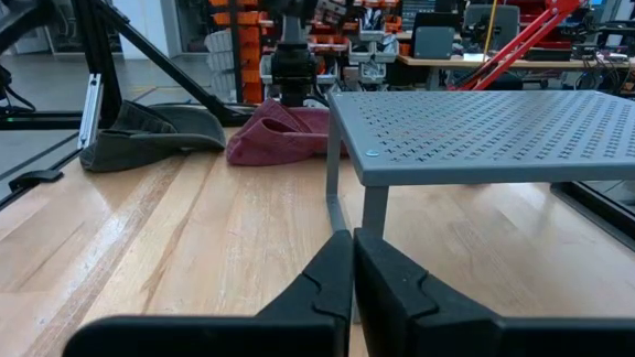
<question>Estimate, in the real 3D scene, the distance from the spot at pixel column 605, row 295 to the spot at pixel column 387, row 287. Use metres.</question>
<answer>~0.361 m</answer>
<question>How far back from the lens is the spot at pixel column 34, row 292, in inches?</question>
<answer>~12.5 in</answer>
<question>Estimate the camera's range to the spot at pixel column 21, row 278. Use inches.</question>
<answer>~13.1 in</answer>
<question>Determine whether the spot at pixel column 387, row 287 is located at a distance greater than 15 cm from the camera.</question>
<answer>No</answer>
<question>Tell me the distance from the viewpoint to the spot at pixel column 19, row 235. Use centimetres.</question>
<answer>~39.5 cm</answer>
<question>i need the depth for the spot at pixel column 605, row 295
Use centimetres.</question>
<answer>~31.8 cm</answer>
